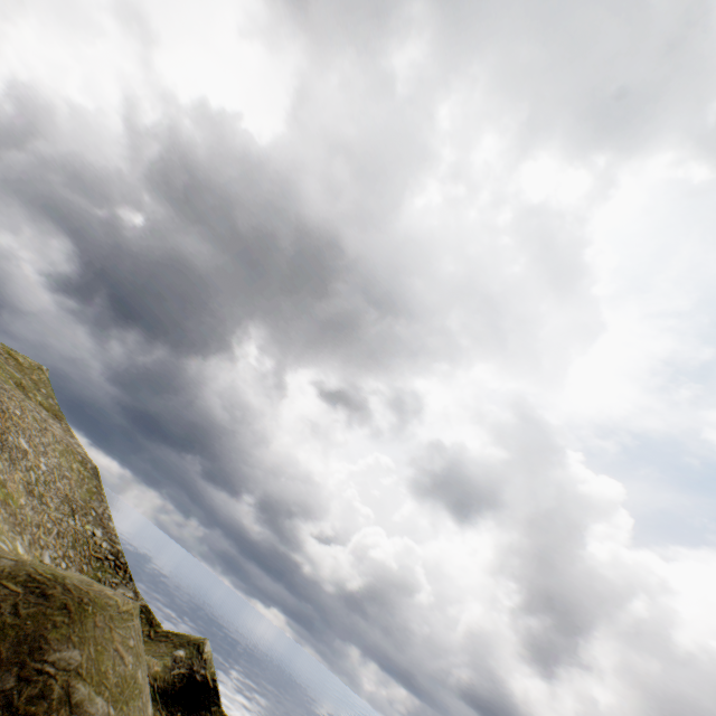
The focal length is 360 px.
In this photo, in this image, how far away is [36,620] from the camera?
15047mm

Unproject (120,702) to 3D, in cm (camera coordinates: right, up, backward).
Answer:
(-1060, -1534, -1596)

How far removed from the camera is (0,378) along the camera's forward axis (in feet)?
150

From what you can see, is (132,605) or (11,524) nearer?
(132,605)

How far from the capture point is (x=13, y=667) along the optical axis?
13.4m

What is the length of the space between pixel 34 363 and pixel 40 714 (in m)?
71.9

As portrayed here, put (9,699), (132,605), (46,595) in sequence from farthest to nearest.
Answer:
(132,605), (46,595), (9,699)

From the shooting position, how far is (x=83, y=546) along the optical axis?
38.3 metres

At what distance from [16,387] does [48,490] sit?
22094 millimetres

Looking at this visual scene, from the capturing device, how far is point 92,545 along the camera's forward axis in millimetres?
39781

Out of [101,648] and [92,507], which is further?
[92,507]

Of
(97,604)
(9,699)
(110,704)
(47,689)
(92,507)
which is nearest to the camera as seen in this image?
(9,699)

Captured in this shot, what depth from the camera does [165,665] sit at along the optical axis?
30859 millimetres

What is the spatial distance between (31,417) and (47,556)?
17349 mm

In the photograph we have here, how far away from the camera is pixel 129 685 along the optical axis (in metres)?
16.8

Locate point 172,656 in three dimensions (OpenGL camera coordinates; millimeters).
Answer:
(-16485, -26546, -31875)

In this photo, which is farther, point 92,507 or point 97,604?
point 92,507

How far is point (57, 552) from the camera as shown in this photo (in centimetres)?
3441

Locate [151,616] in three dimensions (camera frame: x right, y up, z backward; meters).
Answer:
(-21.33, -26.77, -37.00)

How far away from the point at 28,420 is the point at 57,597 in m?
34.0

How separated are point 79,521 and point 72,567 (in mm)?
6193

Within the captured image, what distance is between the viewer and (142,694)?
57.9ft

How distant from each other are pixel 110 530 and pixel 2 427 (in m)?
17.2
